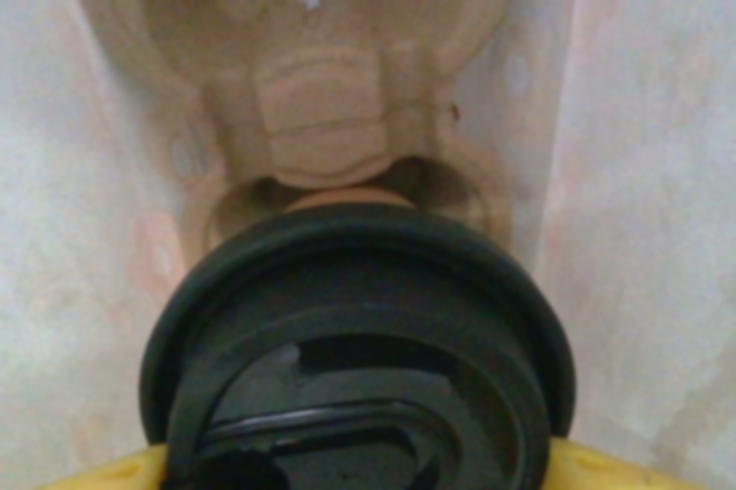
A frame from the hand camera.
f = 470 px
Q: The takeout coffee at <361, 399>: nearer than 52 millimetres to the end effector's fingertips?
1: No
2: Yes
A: 2
